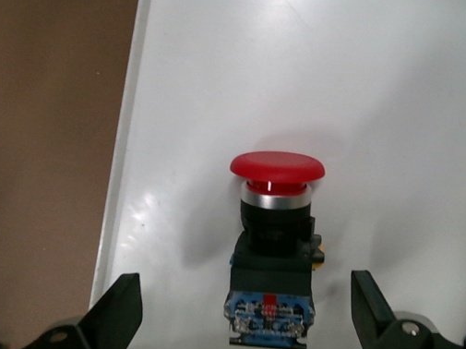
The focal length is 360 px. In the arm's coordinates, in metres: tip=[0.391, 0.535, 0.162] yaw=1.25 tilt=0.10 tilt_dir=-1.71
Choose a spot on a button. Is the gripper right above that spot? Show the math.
Button: pixel (275, 230)
Going straight down, the gripper lands at: (251, 261)
Offset right in the image ~ 0.011 m
Offset up in the image ~ 0.013 m
Image right, in the arm's axes = (cos(yaw), sin(yaw)) = (cos(1.25), sin(1.25)) = (0.315, 0.949)
Image up, in the arm's axes = (-sin(yaw), cos(yaw)) = (-0.949, 0.315)
Move = offset right * image right + offset up * image up = 0.011 * (0.315, 0.949) + 0.013 * (-0.949, 0.315) = (-0.009, 0.015) m
Goal = tip + move = (0.391, 0.535) + (-0.009, 0.015) = (0.382, 0.550) m
Length of the move = sqrt((-0.009)**2 + 0.015**2) = 0.017 m
Lined up (within 0.02 m)? 0.017 < 0.02, so yes
